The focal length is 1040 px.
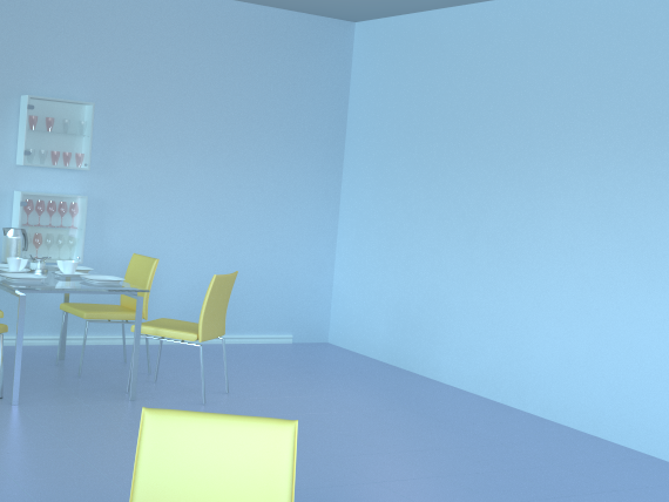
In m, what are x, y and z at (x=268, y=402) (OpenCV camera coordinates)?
(-0.37, 0.84, 5.76)

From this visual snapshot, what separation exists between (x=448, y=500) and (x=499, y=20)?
3.49 metres

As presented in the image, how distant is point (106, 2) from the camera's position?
692 centimetres

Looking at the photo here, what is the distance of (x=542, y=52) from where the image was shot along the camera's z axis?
20.6 ft

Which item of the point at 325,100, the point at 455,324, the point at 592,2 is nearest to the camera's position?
the point at 592,2

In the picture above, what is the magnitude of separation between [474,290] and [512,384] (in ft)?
2.19

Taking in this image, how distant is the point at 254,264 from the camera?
7742mm

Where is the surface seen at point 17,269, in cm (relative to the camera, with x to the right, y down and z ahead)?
(-176, 10, 570)

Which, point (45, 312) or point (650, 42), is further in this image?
point (45, 312)

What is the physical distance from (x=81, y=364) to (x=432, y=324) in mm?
2358

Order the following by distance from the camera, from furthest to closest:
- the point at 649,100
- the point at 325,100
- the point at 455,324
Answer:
the point at 325,100 > the point at 455,324 > the point at 649,100

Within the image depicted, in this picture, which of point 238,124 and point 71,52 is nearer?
point 71,52

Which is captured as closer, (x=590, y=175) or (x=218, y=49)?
(x=590, y=175)

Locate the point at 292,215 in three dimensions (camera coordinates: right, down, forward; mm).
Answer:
(-317, -272, 7884)

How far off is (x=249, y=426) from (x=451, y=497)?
7.18ft

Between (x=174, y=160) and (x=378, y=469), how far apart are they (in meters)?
3.41

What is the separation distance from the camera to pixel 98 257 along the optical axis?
23.2 feet

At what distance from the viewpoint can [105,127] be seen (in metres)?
7.00

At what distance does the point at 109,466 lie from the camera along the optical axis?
4251 mm

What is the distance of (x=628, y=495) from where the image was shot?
15.0ft

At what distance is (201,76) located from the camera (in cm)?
736

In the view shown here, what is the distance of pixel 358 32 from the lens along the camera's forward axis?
7978 mm

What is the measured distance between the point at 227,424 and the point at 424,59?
5.30 meters
